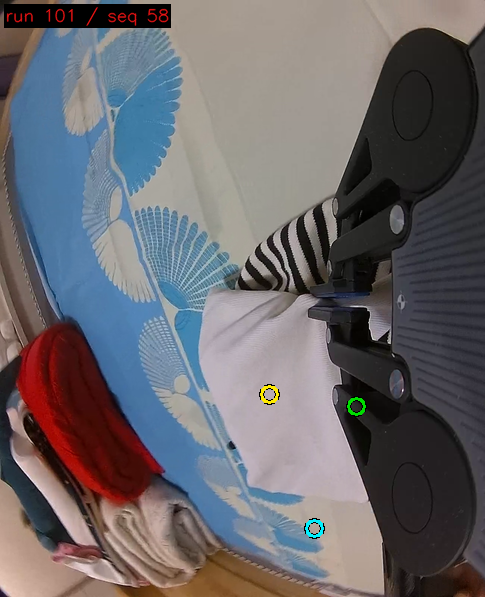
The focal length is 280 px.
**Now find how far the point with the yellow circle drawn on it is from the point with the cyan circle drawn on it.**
Straight line: 20 inches.

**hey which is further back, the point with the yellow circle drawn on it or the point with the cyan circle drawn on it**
The point with the cyan circle drawn on it is the more distant one.

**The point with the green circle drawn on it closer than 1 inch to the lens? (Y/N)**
N

